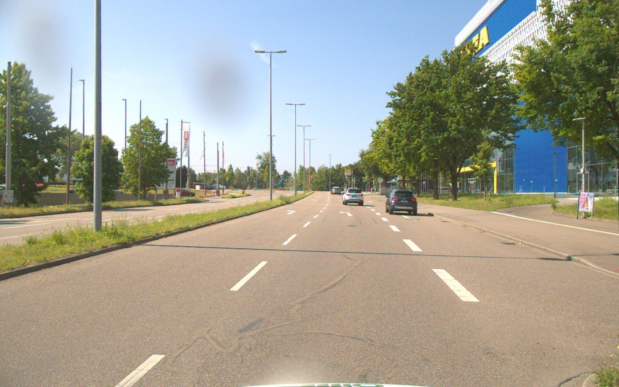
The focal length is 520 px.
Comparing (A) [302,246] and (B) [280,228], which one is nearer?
(A) [302,246]

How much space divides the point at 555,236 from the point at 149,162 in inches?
2171

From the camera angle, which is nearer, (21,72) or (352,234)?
(352,234)

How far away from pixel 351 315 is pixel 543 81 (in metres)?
25.8

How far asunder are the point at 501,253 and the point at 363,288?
20.7ft

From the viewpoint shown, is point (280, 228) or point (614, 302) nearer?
point (614, 302)

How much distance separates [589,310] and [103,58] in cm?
1156

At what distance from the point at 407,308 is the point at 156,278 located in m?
4.17

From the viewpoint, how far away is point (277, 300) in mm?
7214

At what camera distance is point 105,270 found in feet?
29.7

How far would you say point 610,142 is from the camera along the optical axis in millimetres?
30220

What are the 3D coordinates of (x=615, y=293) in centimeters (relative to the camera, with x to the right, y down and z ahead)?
(472, 154, 817)

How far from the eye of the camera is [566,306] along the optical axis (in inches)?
280

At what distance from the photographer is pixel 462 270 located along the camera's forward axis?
1013 centimetres

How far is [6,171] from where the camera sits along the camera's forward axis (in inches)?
1445

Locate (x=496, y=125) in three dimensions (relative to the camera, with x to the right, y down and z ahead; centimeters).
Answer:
(1704, -580, 4886)

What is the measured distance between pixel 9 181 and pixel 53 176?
3114 mm

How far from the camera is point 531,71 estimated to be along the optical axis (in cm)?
2812

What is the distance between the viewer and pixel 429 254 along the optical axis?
12.4 m

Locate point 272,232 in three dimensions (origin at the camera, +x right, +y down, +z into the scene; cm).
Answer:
(-139, 132, 1729)

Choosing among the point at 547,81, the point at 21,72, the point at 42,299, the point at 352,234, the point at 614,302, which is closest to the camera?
the point at 42,299

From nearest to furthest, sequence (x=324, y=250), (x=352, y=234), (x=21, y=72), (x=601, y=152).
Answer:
(x=324, y=250)
(x=352, y=234)
(x=601, y=152)
(x=21, y=72)

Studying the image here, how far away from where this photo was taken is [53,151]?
39.4 m
